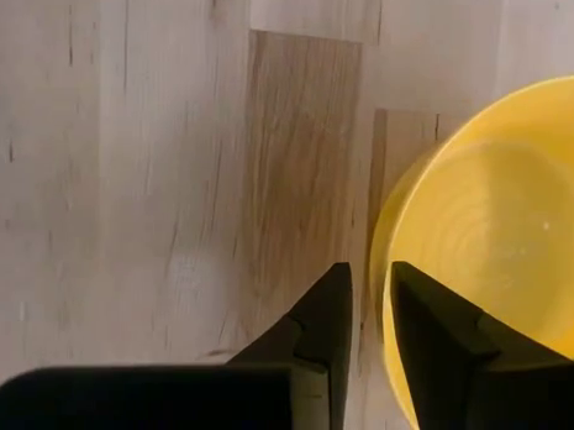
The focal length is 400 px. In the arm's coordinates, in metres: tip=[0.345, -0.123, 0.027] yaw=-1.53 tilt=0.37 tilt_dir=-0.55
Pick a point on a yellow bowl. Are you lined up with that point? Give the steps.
Yellow bowl: at (557, 214)
Spot straight below the gripper: (341, 254)
Gap right in the picture ≈ 0.083 m
Gap up in the picture ≈ 0.015 m
Picture right, in the arm's axes = (cos(yaw), sin(yaw)) = (cos(-1.53), sin(-1.53)) = (0.041, -0.999)
Picture up, in the arm's axes = (-sin(yaw), cos(yaw)) = (0.999, 0.041)
Move = gap right × picture right + gap up × picture up = 0.083 × (0.041, -0.999) + 0.015 × (0.999, 0.041) = (0.018, -0.082) m
Target = tip + move = (0.345, -0.123) + (0.018, -0.082) = (0.363, -0.205) m
Distance to move = √(0.018² + (-0.082)²) = 0.084 m
Lined up (within 0.02 m)? 0.084 ≥ 0.02, so no
